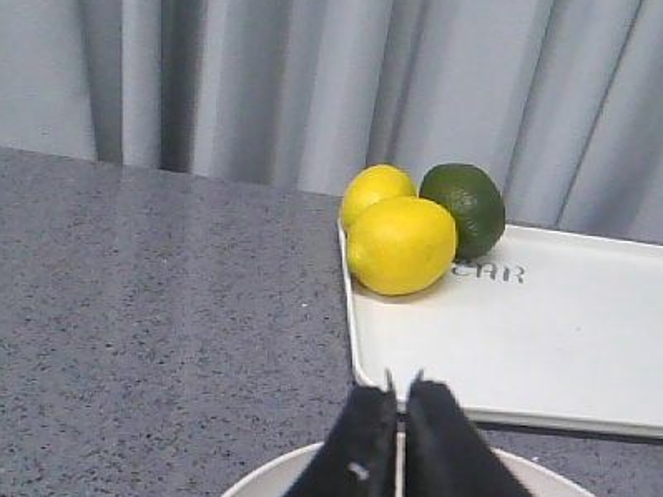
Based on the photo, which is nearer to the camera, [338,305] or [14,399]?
[14,399]

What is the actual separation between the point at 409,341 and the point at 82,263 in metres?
0.21

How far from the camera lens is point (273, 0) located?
2.215ft

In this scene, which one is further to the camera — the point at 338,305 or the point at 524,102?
the point at 524,102

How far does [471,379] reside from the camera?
46.6 centimetres

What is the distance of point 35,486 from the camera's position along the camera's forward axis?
0.35 m

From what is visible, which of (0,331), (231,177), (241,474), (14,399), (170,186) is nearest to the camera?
(241,474)

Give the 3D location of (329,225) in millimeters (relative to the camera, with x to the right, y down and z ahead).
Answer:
(-1, -19, 652)

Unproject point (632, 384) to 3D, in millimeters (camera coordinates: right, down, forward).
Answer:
(184, 84, 488)

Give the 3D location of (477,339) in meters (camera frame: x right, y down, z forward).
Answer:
(0.093, 0.058, 0.511)

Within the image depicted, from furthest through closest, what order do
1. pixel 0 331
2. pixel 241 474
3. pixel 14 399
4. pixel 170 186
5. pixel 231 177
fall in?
pixel 231 177, pixel 170 186, pixel 0 331, pixel 14 399, pixel 241 474

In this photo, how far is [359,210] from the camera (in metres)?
0.58

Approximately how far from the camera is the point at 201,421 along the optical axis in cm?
40.6

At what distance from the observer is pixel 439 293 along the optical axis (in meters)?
0.56

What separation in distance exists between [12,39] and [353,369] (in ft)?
1.33

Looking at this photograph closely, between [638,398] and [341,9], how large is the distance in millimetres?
383

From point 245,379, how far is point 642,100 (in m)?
0.45

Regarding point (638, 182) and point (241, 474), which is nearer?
point (241, 474)

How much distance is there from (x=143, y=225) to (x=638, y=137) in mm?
437

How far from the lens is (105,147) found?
73.0 centimetres

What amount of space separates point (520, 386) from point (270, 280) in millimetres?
183

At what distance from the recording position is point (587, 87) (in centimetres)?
68.3

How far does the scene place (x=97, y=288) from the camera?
51.1 cm
